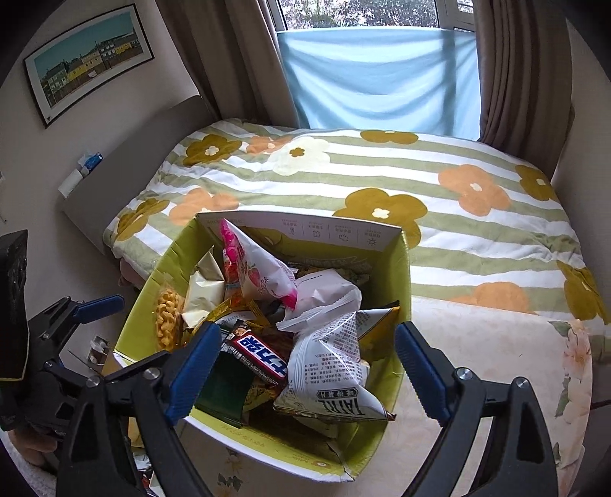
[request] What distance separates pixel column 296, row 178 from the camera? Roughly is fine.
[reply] about 0.86 metres
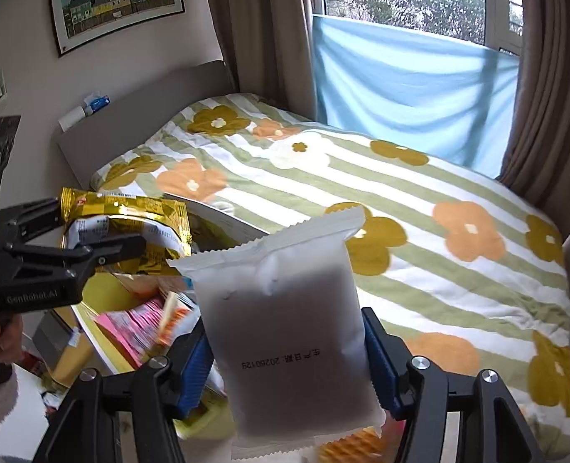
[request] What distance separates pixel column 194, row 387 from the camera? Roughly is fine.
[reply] about 0.07 metres
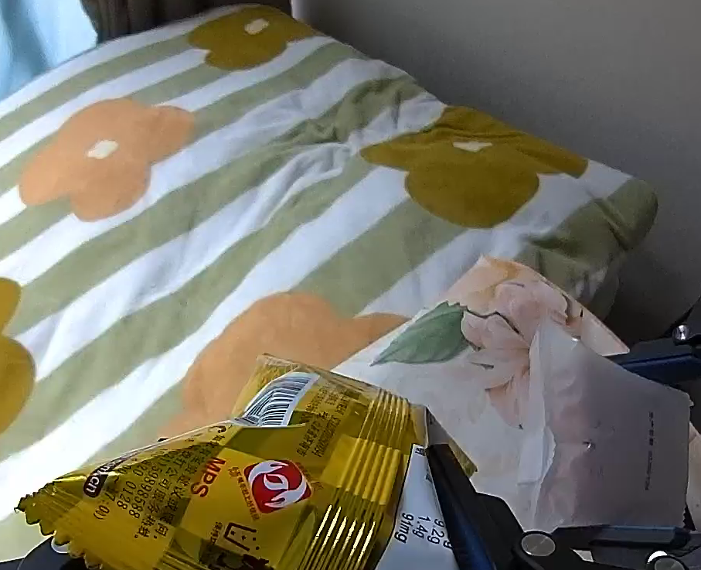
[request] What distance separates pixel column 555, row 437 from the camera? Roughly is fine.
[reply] about 0.14 metres
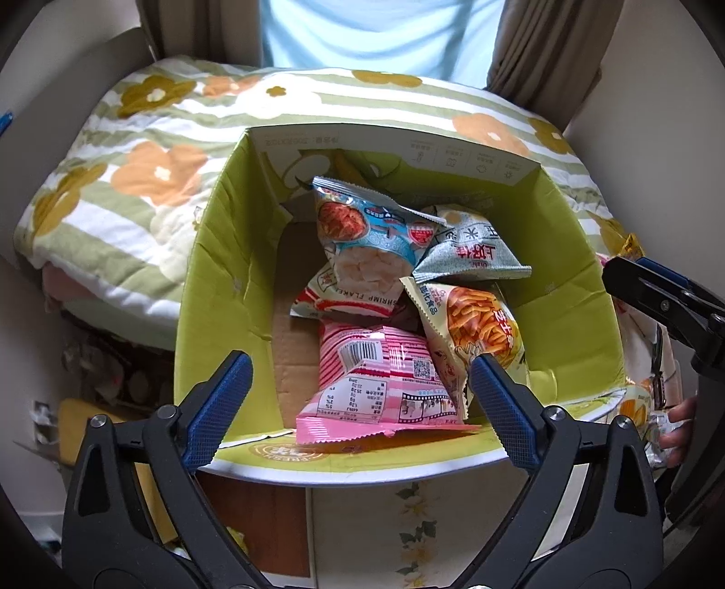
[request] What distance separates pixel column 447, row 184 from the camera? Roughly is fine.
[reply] about 0.28 metres
